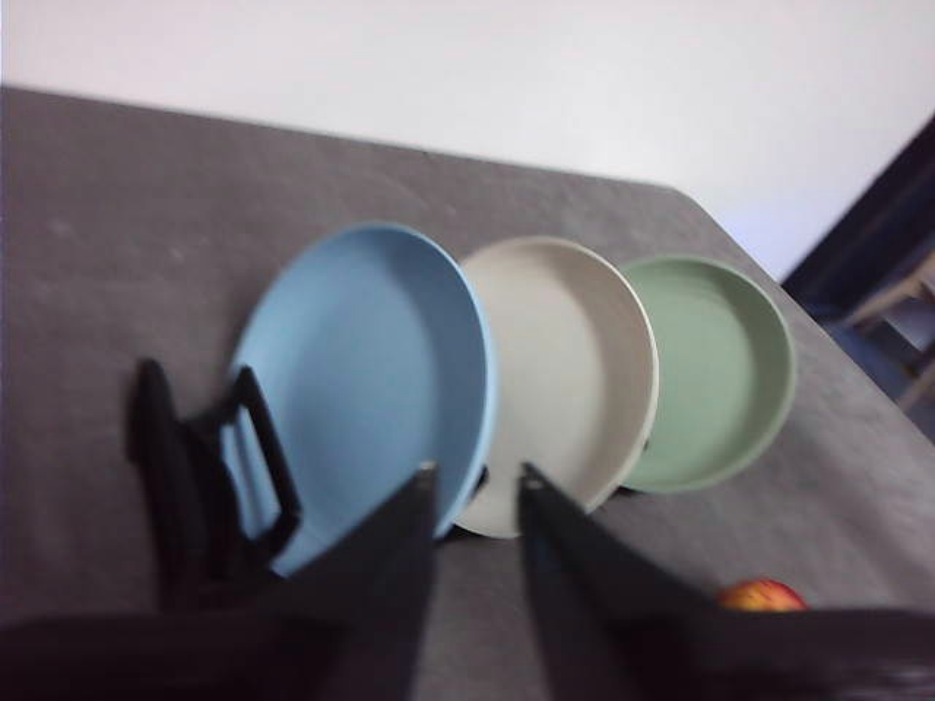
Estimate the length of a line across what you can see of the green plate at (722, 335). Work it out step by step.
Real size ≈ 17.9 cm
Edges: (708, 260), (710, 483)
Size in the image = √((710 − 708)² + (483 − 260)²) = 223 px
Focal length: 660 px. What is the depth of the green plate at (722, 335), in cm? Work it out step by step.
Depth = focal length × real size ÷ size in the image = 660 × 17.9 ÷ 223 = 53.0 cm
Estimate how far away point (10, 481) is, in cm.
36.2
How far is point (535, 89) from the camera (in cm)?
87.0
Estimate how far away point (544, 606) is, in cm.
10.7
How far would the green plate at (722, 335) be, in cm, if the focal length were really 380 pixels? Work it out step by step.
Depth = focal length × real size ÷ size in the image = 380 × 17.9 ÷ 223 = 30.5 cm
